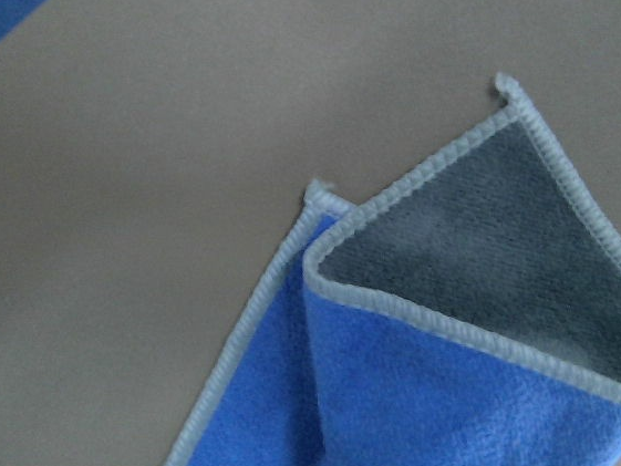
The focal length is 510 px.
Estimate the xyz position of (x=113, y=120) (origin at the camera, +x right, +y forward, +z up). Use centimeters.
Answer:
(-5.4, 14.4, 3.1)

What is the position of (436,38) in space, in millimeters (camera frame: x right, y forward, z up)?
(36, 147, 56)

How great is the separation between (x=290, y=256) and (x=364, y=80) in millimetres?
56

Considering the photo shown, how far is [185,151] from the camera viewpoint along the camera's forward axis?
5.81 inches

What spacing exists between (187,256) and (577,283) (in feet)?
0.39

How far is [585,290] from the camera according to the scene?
0.513ft

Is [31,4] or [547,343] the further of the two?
[547,343]

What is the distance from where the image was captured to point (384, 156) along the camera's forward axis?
0.504 feet

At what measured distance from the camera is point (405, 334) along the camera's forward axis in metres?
0.14

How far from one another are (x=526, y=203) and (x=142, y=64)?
0.12 meters

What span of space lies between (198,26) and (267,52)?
0.02m

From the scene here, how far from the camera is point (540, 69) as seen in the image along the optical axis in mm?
152

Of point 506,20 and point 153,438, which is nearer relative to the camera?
point 506,20

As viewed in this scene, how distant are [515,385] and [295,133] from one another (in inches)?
3.72

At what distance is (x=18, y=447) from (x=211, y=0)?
14.9cm

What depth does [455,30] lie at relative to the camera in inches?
5.77

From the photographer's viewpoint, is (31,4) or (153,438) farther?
(153,438)

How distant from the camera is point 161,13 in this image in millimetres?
139

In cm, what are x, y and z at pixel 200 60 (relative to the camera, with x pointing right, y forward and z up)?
(-3.0, 14.2, 4.7)

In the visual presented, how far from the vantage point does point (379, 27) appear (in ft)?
0.47

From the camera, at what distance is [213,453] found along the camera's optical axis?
16.9 centimetres
